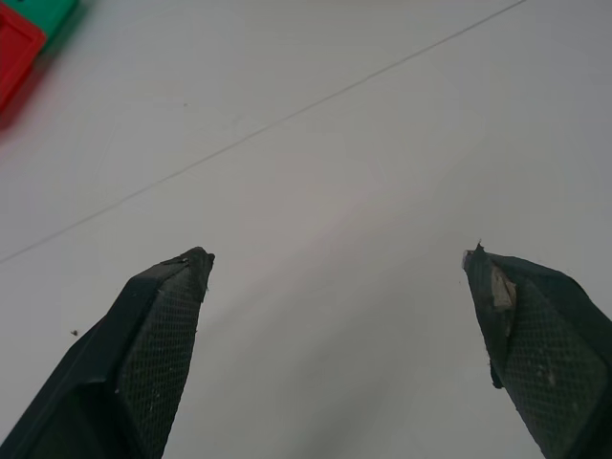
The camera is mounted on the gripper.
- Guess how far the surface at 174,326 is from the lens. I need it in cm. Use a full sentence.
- Looking through the camera, the surface at 174,326 is about 7.9 cm away.
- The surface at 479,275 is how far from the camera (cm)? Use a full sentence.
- The camera sees the surface at 479,275 at a depth of 9.0 cm.
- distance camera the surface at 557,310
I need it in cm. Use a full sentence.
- The surface at 557,310 has a depth from the camera of 6.6 cm.
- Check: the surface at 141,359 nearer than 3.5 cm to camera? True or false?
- False.
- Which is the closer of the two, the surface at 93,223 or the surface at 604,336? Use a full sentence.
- Between the surface at 93,223 and the surface at 604,336, the one more in the foreground is the surface at 604,336.
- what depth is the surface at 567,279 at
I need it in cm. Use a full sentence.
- Measured from the camera, the surface at 567,279 is 7.2 cm away.
